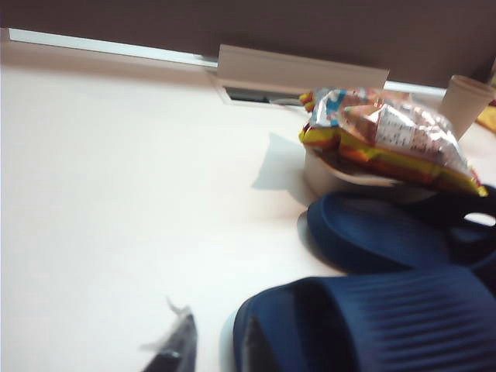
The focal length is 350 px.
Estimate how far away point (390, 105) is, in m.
0.350
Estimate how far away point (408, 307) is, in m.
0.196
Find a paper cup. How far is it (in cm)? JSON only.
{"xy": [467, 96], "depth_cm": 57.7}
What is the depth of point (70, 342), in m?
0.200
